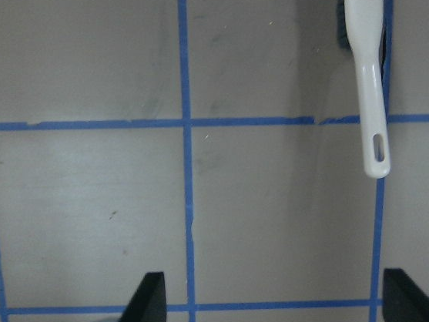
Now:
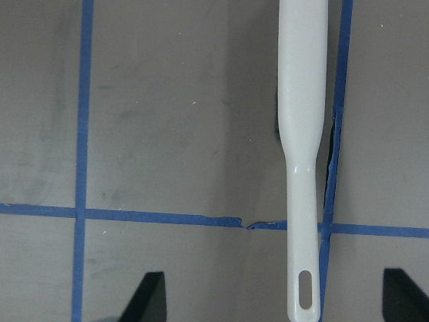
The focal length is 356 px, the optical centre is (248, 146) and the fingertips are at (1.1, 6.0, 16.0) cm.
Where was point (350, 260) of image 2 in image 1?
[404, 144]
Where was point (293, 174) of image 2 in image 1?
[361, 65]
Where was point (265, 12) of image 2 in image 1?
out of view
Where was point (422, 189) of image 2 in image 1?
out of view
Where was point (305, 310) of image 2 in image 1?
[379, 163]
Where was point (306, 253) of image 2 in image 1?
[377, 121]
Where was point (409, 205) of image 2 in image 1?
out of view
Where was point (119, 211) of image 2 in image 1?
[217, 118]
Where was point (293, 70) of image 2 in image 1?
out of view
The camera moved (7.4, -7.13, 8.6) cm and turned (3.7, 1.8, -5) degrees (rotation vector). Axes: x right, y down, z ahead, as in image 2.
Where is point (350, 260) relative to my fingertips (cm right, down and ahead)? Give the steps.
In image 1: (404, 144)
Lens distortion: small
With the camera's turn undone = (404, 144) rotated by (-3.7, -1.8, 5) degrees = (390, 180)
Disparity in y = 180 - 260 = -80 px
Pixels from centre = 180 - 146 = 34 px
Depth = (focal length · move down - pixels from centre · move ahead) / disparity = (356 · (-7.13) - 34 · 8.6) / (-80) = (-2538.28 - 292.4) / (-80) = -2830.68 / (-80) = 35.4 cm
Right of the camera = (x - centre x) · depth / focal length = (350 - 248) · 35.4 / 356 = 10.1 cm
Down from the camera = (y - centre y) · depth / focal length = (260 - 146) · 35.4 / 356 = 11.3 cm
From the fingertips = (right, down, depth) - fingertips = (10.1, 11.3, 35.4) - (1.1, 6.0, 16.0) = (9.0, 5.3, 19.4) cm
Between the fingers? no
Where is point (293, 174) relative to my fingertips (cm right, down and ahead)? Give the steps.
In image 1: (361, 65)
Lens distortion: small
With the camera's turn undone = (361, 65) rotated by (-3.7, -1.8, 5) degrees = (353, 99)
Disparity in y = 99 - 174 = -75 px
Pixels from centre = 99 - 146 = -47 px
Depth = (focal length · move down - pixels from centre · move ahead) / disparity = (356 · (-7.13) - (-47) · 8.6) / (-75) = (-2538.28 - (-404.2)) / (-75) = -2134.08 / (-75) = 28.5 cm
Right of the camera = (x - centre x) · depth / focal length = (293 - 248) · 28.5 / 356 = 3.6 cm
Down from the camera = (y - centre y) · depth / focal length = (174 - 146) · 28.5 / 356 = 2.2 cm
From the fingertips = (right, down, depth) - fingertips = (3.6, 2.2, 28.5) - (1.1, 6.0, 16.0) = (2.5, -3.8, 12.5) cm
Between the fingers? no
